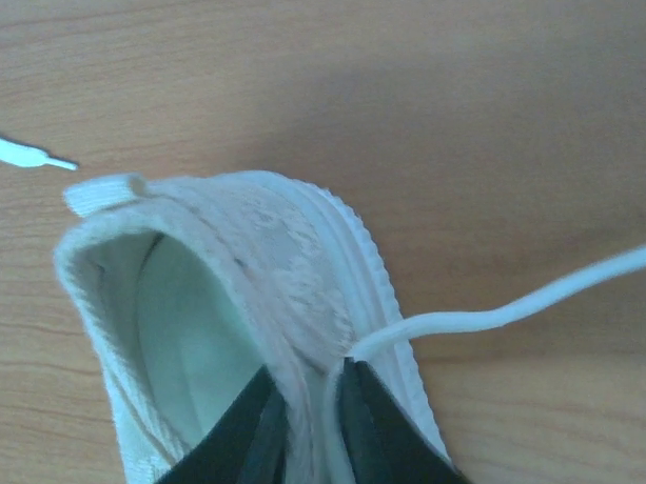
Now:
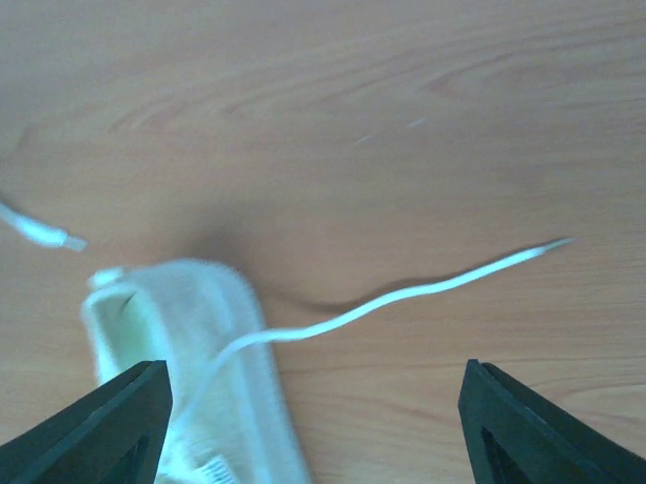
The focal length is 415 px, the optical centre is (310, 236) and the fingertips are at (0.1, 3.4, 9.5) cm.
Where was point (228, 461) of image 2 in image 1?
out of view
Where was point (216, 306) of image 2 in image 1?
[327, 264]
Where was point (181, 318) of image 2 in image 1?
[271, 285]
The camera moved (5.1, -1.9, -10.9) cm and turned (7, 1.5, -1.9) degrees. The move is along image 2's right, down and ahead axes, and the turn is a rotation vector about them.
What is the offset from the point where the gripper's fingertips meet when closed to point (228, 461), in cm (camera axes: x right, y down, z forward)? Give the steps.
In image 1: out of view, so can't triangulate
Estimated depth ≈ 20.1 cm
Right of the camera = (x - centre x) * depth / focal length = (228 - 310) * 20.1 / 415 = -4.0 cm
Down from the camera = (y - centre y) * depth / focal length = (461 - 236) * 20.1 / 415 = 10.9 cm
From the fingertips = (right, down, depth) - fingertips = (-4.0, 10.9, 20.1) - (0.1, 3.4, 9.5) = (-4.1, 7.5, 10.6) cm
Between the fingers? no
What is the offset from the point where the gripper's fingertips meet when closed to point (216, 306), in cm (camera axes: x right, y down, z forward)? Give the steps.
In image 1: (327, 264)
Lens distortion: small
Corrected for the turn = (327, 264) rotated by (-7, -1.5, 1.9) degrees = (314, 316)
Shift in x = 314 - 216 = 98 px
Pixels from centre = 314 - 310 = 4 px
Depth = (focal length * move right - pixels from centre * move ahead) / shift = (415 * 5.1 - 4 * (-10.9)) / 98 = (2116.5 - (-43.6)) / 98 = 2160.1 / 98 = 22.0 cm
Right of the camera = (x - centre x) * depth / focal length = (216 - 310) * 22.0 / 415 = -5.0 cm
Down from the camera = (y - centre y) * depth / focal length = (306 - 236) * 22.0 / 415 = 3.7 cm
From the fingertips = (right, down, depth) - fingertips = (-5.0, 3.7, 22.0) - (0.1, 3.4, 9.5) = (-5.1, 0.3, 12.5) cm
Between the fingers? no
